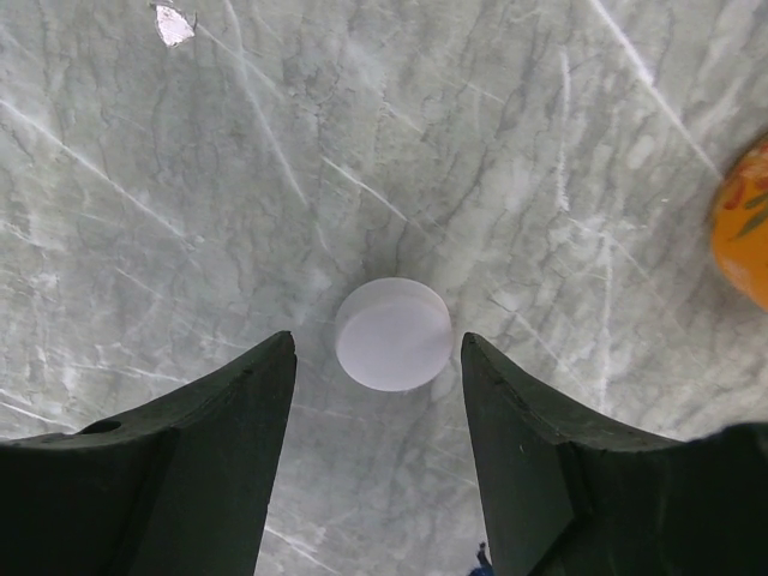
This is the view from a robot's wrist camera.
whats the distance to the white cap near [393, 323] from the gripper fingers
about 0.01 m
